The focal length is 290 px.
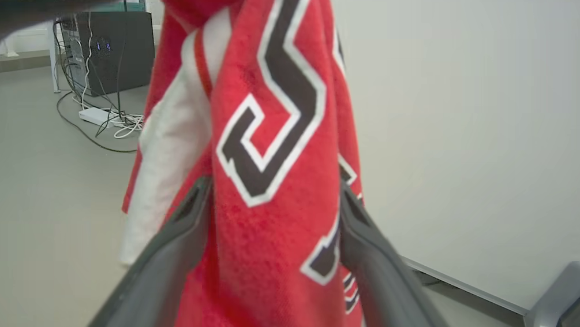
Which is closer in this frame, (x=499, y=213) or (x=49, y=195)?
(x=499, y=213)

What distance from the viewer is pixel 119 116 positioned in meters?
1.40

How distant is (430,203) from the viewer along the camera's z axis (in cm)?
62.9

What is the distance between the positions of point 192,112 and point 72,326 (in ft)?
2.18

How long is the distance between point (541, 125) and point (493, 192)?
0.14 metres

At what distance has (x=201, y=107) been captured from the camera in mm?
103

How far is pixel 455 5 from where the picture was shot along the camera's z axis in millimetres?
485

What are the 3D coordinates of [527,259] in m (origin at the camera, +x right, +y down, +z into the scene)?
(0.480, 0.194, 0.578)

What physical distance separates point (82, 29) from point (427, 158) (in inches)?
71.82

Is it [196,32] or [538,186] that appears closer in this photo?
[196,32]

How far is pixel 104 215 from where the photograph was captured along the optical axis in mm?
797

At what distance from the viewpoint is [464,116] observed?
0.54 meters

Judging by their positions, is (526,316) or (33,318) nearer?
(33,318)

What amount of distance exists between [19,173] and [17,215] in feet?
0.85

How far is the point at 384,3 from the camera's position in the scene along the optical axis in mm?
532

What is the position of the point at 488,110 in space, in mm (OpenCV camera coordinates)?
(352, -94, 519)

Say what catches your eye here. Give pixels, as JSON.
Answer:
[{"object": "hanging jersey", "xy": [265, 253]}]

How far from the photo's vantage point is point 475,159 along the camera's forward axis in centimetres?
55.7
